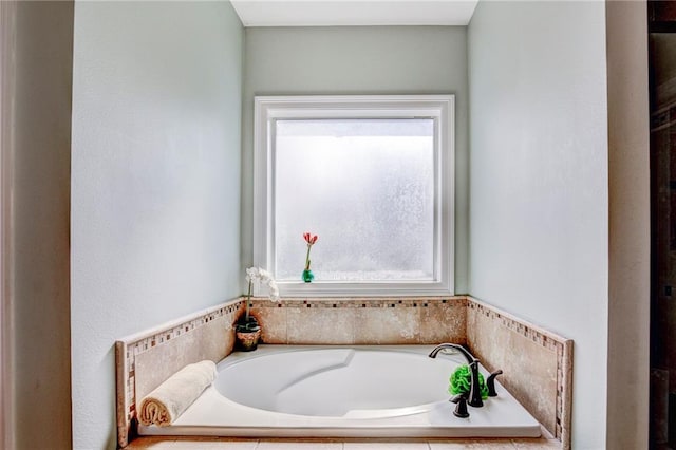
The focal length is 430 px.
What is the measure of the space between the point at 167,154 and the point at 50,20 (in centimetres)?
60

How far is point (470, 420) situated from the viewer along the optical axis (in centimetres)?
146

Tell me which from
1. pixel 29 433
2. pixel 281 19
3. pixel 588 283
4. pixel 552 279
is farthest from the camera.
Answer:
pixel 281 19

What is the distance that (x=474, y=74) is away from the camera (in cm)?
235

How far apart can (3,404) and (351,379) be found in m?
1.59

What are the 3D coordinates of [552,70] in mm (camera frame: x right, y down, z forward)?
(722, -520, 1438)

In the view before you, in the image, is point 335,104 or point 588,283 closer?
point 588,283

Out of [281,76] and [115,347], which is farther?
[281,76]

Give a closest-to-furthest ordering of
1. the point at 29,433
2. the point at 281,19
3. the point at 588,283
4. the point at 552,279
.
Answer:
the point at 29,433 → the point at 588,283 → the point at 552,279 → the point at 281,19

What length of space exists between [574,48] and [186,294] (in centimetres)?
163

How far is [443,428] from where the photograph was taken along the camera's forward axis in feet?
4.64

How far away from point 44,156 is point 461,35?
223 centimetres

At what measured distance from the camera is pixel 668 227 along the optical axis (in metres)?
1.01

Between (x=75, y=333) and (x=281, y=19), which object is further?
(x=281, y=19)

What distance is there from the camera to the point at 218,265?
2113mm

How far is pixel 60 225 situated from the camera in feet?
3.53

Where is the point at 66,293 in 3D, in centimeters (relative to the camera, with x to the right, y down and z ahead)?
(-69, 17, 108)

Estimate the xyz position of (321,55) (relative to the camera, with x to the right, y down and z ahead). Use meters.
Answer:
(-0.10, -0.99, 2.50)

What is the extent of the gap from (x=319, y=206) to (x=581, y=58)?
1607 millimetres

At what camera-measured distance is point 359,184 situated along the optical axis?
102 inches

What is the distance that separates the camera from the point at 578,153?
1.27m

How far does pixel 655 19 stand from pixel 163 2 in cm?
152

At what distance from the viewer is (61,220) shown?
108cm
